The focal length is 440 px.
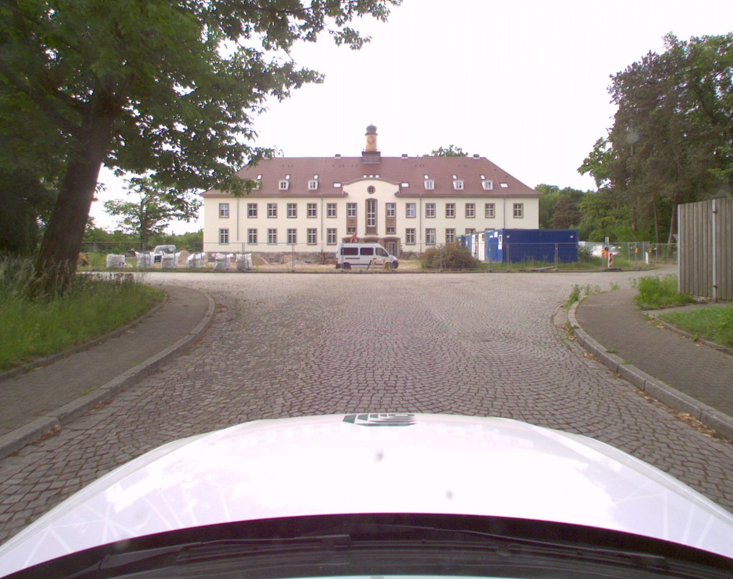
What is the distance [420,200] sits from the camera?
6416cm

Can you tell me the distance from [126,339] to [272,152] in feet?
22.1

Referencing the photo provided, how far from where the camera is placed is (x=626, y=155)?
50.2 metres

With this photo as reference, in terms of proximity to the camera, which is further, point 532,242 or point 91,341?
point 532,242

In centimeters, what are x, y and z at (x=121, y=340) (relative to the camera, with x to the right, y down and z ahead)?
(-399, 81, 730)

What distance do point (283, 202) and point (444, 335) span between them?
59.8 m

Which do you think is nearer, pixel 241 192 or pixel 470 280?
pixel 241 192

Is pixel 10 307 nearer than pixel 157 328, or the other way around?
pixel 10 307

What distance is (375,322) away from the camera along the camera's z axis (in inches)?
348

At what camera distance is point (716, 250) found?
10.6m

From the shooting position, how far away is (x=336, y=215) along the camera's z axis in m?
64.6

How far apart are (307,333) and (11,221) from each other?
420 inches

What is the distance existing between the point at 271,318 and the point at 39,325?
4.38 metres

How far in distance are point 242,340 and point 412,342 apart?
116 inches

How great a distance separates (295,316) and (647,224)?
47110mm

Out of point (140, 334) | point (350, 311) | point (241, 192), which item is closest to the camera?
point (140, 334)

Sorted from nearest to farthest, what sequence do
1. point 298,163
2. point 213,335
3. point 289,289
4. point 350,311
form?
1. point 213,335
2. point 350,311
3. point 289,289
4. point 298,163

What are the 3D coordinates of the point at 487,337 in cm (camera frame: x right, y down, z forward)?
(210, 81, 764)

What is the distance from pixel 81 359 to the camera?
6.11 meters

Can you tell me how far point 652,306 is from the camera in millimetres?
10748

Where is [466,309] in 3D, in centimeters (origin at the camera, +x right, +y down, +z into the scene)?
(252, 47, 1107)

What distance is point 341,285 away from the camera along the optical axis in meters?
18.6

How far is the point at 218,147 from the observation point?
1082 centimetres
